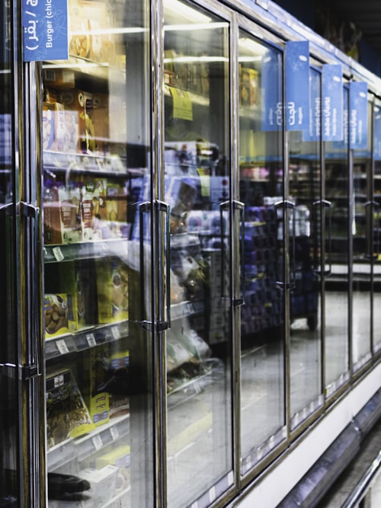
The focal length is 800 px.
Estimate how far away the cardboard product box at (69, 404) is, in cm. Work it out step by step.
Opposite edges: (67, 369), (66, 439)
Physical span ≈ 20.7 cm
Apparent span = √((67 − 66)² + (439 − 369)²) = 70 px
Distance = focal length × physical span ÷ apparent span = 800 × 20.7 ÷ 70 = 236.6 cm
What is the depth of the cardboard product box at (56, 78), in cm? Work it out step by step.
Opposite edges: (43, 78), (74, 78)
Physical span ≈ 9.2 cm
Apparent span = 74 − 43 = 31 px
Distance = focal length × physical span ÷ apparent span = 800 × 9.2 ÷ 31 = 237.4 cm
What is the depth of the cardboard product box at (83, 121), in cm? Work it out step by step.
Opposite edges: (71, 89), (95, 149)
Physical span ≈ 19.7 cm
Apparent span = √((95 − 71)² + (149 − 89)²) = 65 px
Distance = focal length × physical span ÷ apparent span = 800 × 19.7 ÷ 65 = 242.5 cm
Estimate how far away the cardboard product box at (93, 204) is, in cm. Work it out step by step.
Opposite edges: (90, 175), (88, 240)
Physical span ≈ 19.7 cm
Apparent span = √((90 − 88)² + (240 − 175)²) = 65 px
Distance = focal length × physical span ÷ apparent span = 800 × 19.7 ÷ 65 = 242.5 cm
